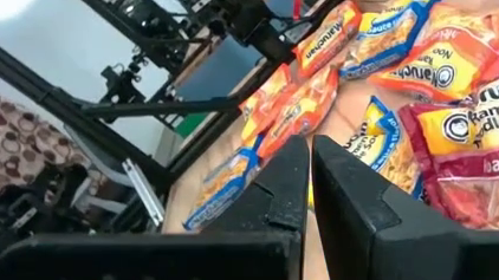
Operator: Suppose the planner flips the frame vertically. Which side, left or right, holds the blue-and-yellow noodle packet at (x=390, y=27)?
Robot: Right
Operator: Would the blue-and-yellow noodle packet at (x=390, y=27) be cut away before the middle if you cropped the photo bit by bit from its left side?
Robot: No
